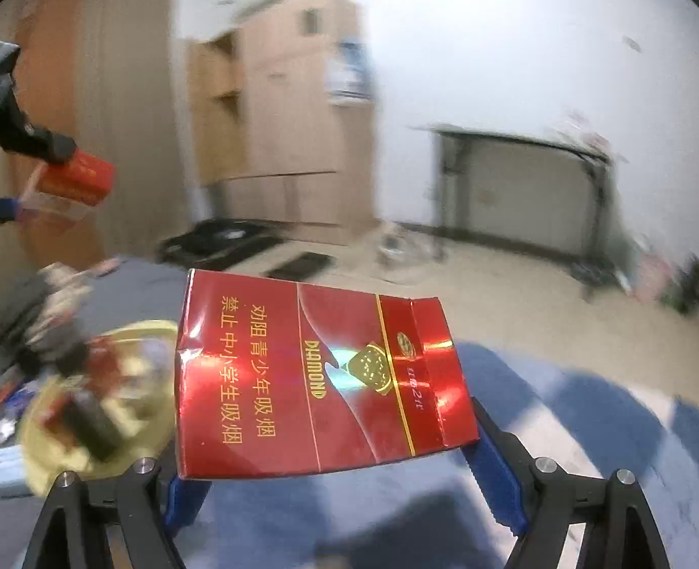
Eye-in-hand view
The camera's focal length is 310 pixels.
Operator: So how far away from us is the spot at (384, 65) in this picture? [feet]
Robot: The depth is 5.2 ft.
Operator: So how far away from us is the spot at (169, 219) in this picture? [feet]
Robot: The depth is 6.2 ft.
Operator: So how far away from us is the spot at (465, 348) in this picture? [feet]
Robot: The depth is 1.0 ft.
